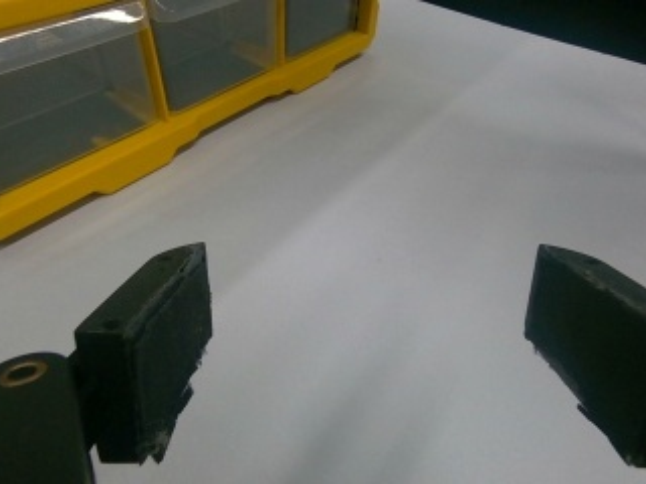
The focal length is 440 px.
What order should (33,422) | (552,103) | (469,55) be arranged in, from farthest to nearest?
1. (469,55)
2. (552,103)
3. (33,422)

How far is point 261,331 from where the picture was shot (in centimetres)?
23.2

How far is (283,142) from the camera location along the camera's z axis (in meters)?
0.35

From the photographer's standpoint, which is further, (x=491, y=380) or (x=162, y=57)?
(x=162, y=57)

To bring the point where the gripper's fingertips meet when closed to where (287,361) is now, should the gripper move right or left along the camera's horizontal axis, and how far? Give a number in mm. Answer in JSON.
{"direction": "left", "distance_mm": 29}

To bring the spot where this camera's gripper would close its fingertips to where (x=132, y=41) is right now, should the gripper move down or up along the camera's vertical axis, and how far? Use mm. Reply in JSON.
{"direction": "up", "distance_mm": 128}

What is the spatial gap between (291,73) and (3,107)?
0.726 feet

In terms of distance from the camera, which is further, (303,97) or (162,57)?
(303,97)

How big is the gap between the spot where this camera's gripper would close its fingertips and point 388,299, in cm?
14.4

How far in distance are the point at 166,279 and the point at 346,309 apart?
17.5 cm

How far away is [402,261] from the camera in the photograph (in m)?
0.27

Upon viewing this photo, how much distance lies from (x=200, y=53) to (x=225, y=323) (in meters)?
0.20

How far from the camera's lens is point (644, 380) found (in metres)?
0.07

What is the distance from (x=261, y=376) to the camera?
0.707ft

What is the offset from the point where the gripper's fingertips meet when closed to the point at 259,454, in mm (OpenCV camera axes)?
(-39, 85, 77)

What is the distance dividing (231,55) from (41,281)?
0.678ft

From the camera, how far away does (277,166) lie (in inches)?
12.92

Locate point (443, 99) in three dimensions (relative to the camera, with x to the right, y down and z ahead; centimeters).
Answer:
(11.5, -13.6, 41.7)

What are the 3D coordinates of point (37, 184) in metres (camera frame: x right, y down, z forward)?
(-0.169, -0.034, 0.262)

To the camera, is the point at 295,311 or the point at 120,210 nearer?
the point at 295,311

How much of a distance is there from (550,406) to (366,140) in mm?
233

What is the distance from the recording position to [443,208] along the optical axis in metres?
0.31

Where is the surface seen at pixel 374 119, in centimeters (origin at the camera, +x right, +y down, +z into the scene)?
(4.5, -10.7, 38.2)

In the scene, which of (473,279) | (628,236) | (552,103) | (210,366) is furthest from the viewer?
(552,103)

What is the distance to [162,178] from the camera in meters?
0.31

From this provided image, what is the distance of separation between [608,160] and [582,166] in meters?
0.03

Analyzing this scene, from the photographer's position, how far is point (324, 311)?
244 millimetres
